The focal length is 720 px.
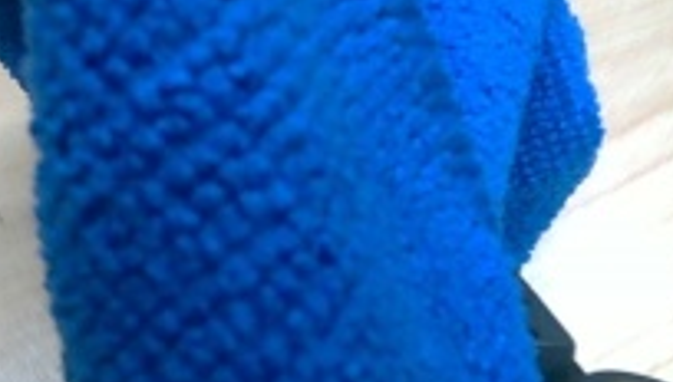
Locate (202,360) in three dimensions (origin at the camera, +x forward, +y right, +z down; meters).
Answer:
(0.046, -0.009, 0.011)

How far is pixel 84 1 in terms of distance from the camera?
0.04 meters

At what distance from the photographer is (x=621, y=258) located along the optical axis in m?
0.15

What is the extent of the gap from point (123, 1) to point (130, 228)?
0.58 inches

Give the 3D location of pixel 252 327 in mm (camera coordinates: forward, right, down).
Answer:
(46, -6, 9)

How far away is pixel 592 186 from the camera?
0.15m

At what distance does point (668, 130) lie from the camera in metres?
0.17

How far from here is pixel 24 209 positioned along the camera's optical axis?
0.13 m

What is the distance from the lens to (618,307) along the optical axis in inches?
5.51

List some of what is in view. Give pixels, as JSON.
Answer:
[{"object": "cloth", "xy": [285, 258]}]

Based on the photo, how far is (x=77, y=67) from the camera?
0.150ft

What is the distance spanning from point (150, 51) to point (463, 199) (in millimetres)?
28

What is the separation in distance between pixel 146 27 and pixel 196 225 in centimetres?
1.3

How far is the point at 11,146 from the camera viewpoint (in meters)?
0.14
